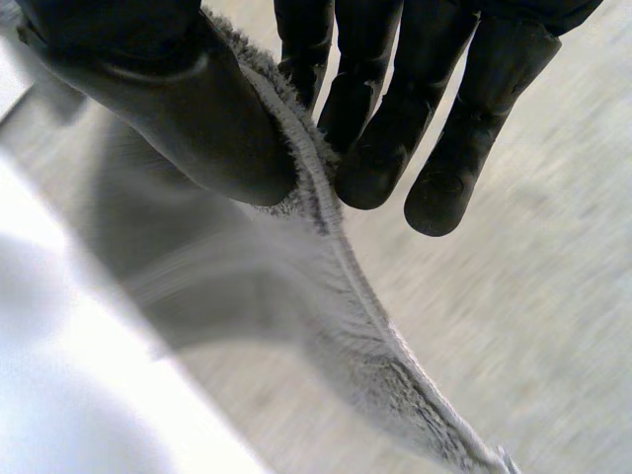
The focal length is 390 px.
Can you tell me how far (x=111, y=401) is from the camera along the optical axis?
0.478 metres

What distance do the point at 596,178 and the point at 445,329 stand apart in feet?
0.971

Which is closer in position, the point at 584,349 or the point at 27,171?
the point at 584,349

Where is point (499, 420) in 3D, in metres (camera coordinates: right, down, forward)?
(0.249, 0.249, 0.514)

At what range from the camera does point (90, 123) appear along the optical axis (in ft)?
2.468

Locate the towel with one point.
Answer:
(336, 295)

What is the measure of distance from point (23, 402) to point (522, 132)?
70.7 centimetres

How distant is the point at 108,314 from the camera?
2.015 feet

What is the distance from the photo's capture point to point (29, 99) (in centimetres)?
79.8

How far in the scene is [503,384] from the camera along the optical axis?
52.0cm

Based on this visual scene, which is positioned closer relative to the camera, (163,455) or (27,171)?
(163,455)

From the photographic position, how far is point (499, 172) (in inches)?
22.33

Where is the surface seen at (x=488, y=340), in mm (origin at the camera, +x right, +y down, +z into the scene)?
(242, 147, 534)

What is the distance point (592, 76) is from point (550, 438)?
505 mm

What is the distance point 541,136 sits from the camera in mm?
560

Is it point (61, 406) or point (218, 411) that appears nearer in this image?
point (61, 406)

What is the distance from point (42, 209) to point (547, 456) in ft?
2.955

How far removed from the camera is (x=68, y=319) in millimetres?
541
